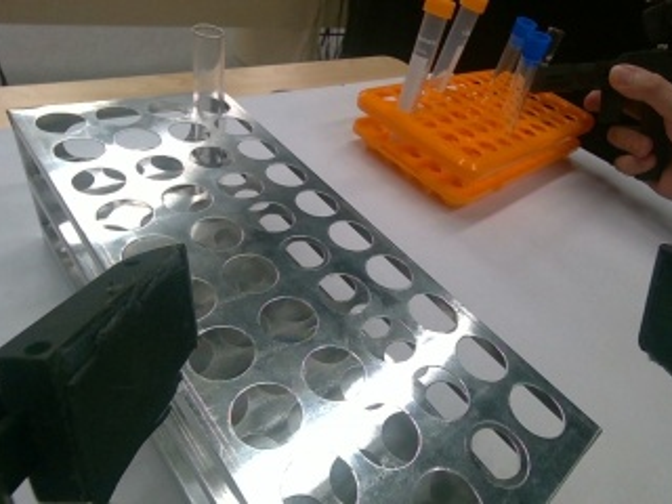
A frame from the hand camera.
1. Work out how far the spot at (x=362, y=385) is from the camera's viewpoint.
0.135 metres
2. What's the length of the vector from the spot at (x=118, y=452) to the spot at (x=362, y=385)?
0.078 metres
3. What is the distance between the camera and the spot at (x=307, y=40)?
1.815 metres
